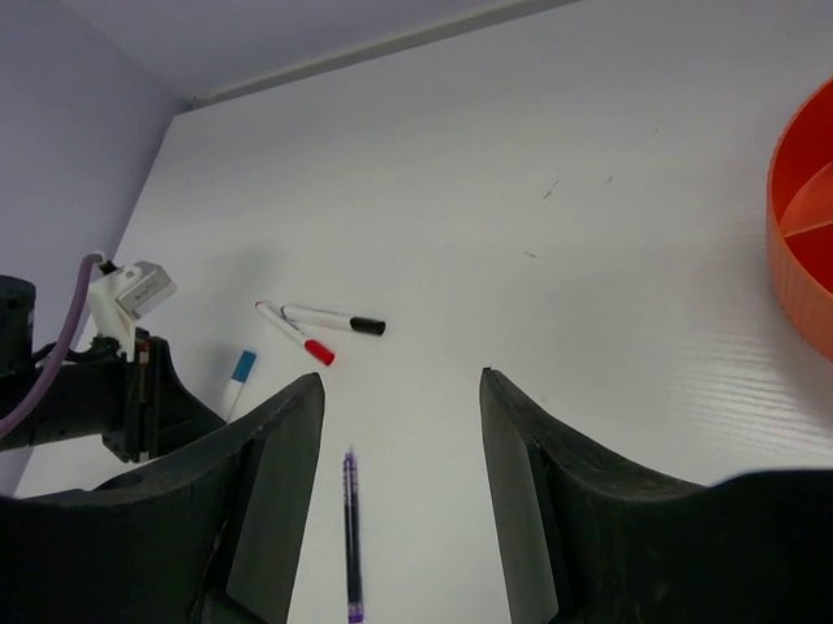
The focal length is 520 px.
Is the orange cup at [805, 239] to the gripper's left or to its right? right
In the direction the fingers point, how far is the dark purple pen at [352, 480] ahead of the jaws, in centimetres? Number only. 7.3
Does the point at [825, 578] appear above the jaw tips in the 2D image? no
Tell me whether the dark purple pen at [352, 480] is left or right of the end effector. left
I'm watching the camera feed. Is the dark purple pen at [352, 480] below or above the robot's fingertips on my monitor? below
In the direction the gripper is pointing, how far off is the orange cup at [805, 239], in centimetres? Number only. 8.1
